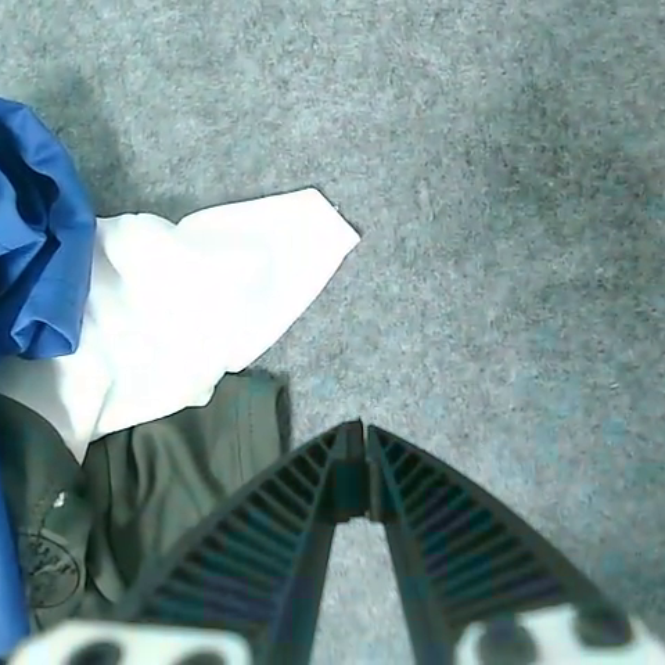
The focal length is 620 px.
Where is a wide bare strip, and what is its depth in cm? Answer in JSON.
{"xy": [542, 279], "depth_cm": 25.9}
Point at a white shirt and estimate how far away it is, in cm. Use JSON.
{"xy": [194, 313], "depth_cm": 25.6}
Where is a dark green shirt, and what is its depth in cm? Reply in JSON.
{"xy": [140, 484], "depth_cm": 25.8}
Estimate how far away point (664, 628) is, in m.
0.259
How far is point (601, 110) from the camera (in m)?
0.254
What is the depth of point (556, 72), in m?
0.255
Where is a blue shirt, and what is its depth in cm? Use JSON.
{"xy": [15, 209], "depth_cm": 22.5}
